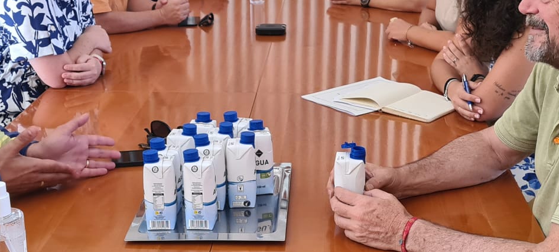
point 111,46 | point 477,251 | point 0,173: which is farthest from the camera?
point 111,46

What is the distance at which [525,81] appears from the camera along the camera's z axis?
92.7 inches

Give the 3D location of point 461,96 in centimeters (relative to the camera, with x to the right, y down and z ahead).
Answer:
(52, -9, 235)

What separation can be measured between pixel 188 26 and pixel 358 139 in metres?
1.61

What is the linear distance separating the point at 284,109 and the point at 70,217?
2.80 ft

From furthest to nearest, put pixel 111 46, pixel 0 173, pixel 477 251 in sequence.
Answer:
pixel 111 46
pixel 0 173
pixel 477 251

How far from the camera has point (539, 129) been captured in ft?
6.10

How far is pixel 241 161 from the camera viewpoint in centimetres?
162

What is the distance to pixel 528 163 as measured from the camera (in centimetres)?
248

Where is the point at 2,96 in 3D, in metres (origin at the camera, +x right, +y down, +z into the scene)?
(-0.95, -0.10, 2.81)

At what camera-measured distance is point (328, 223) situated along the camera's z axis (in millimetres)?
1645

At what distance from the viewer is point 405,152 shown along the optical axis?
2043mm

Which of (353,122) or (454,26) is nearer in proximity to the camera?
(353,122)

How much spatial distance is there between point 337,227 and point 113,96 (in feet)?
3.70

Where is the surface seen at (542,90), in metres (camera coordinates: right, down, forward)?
(0.61, -0.08, 1.90)

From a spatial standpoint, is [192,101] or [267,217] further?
[192,101]

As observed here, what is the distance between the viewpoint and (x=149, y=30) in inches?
137

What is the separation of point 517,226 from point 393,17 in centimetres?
215

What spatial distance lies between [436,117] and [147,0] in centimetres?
200

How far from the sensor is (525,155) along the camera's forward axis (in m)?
1.97

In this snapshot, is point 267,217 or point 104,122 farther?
point 104,122

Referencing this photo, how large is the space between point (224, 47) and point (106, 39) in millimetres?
469

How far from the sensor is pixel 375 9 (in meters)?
3.94
